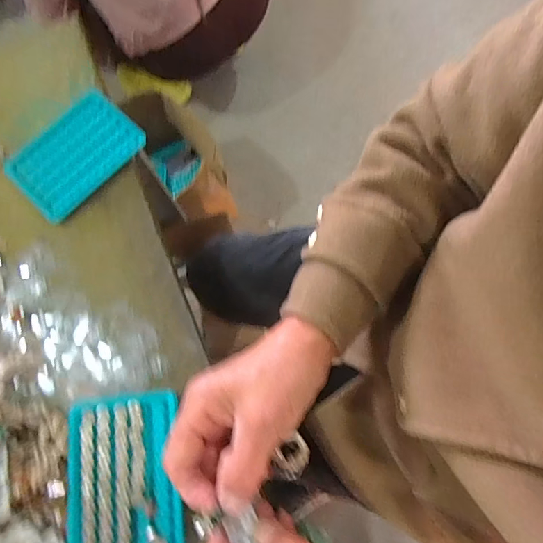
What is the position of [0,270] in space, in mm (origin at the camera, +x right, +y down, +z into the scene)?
(-266, -1, 378)

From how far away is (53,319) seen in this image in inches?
14.59

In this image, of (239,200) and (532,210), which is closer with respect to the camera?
(532,210)

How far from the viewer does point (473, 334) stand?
239 millimetres

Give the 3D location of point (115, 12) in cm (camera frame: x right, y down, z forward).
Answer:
(-34.7, -57.4, 86.8)

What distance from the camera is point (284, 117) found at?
4.232ft

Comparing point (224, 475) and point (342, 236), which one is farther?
point (342, 236)

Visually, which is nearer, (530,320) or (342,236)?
(530,320)

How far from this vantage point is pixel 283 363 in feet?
0.767

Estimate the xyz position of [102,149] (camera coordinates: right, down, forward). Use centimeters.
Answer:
(-17.9, -12.9, 41.1)

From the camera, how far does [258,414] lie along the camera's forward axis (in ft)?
0.723

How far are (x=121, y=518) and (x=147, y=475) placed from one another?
3.6 centimetres

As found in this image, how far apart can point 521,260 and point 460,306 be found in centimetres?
6.9

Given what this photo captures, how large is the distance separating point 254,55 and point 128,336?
1155 millimetres

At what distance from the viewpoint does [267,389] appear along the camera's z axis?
225mm

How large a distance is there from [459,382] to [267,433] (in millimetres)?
118

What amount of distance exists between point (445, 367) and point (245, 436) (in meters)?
0.128

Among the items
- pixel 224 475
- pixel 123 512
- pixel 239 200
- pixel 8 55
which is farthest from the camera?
pixel 8 55

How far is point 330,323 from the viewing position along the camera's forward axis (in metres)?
0.247

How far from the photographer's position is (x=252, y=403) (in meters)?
0.224

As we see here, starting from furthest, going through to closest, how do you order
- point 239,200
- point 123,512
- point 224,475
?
point 239,200
point 123,512
point 224,475

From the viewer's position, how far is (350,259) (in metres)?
0.259

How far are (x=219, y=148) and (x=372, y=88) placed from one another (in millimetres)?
563
